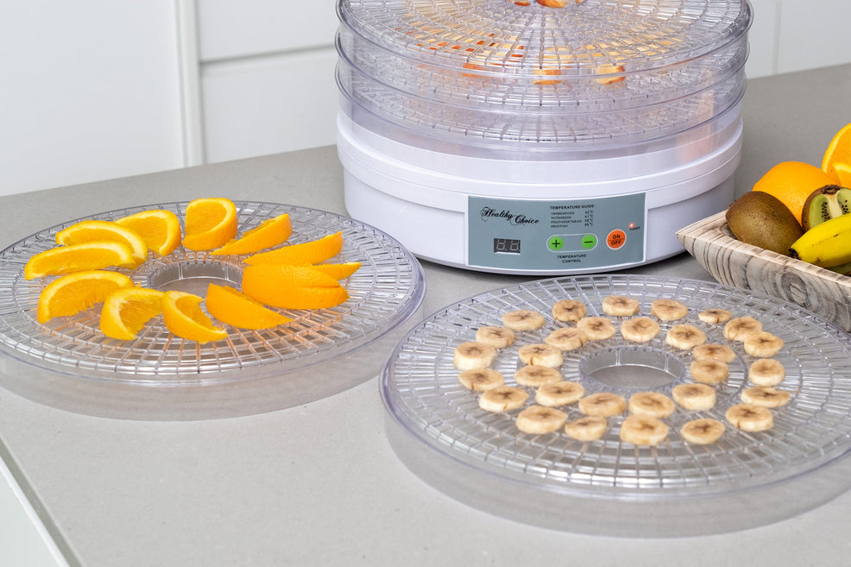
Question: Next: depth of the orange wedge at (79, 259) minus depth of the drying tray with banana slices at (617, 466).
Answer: 0.7 feet

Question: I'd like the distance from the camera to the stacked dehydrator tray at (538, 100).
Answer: 4.6 feet

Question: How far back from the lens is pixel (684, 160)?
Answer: 4.8 feet

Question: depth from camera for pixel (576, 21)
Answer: 4.8 feet

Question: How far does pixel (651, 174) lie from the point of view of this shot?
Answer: 4.8 feet

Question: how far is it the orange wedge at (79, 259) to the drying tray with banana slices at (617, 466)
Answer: 1.5 feet

